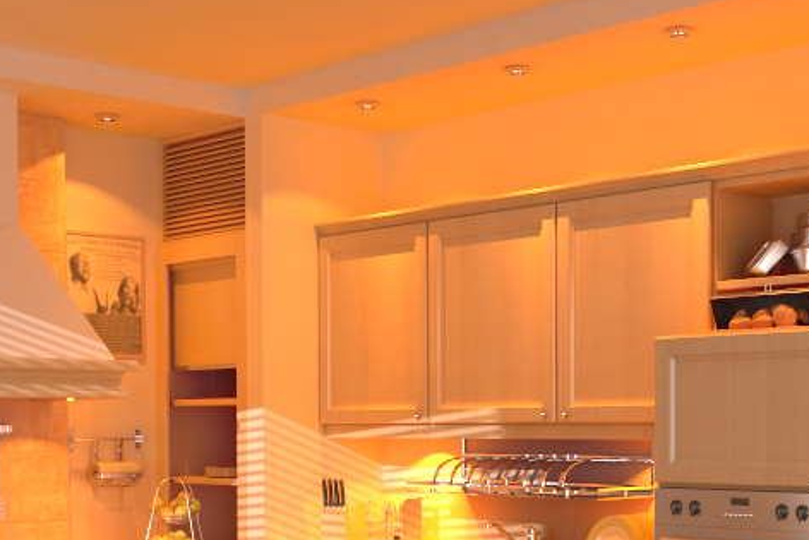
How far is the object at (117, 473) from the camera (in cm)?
594.0
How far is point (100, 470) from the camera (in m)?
5.884
